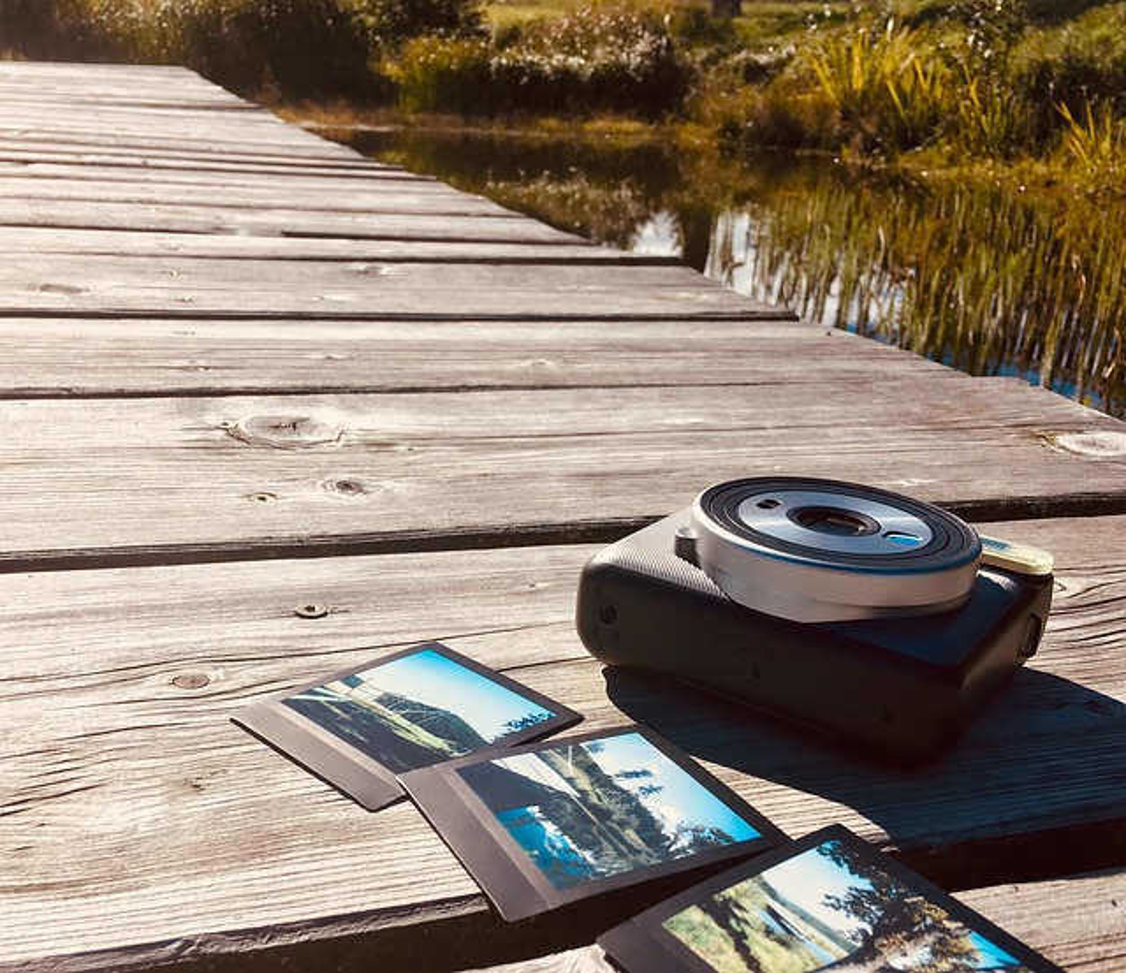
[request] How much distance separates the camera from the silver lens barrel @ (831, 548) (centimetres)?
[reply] 60.4 centimetres.
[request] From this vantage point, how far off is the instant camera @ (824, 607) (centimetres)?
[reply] 60.0 centimetres.
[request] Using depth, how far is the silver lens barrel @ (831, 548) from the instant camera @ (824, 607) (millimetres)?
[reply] 18 millimetres.
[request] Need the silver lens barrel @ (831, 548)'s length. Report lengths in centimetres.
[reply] 8.5 centimetres.
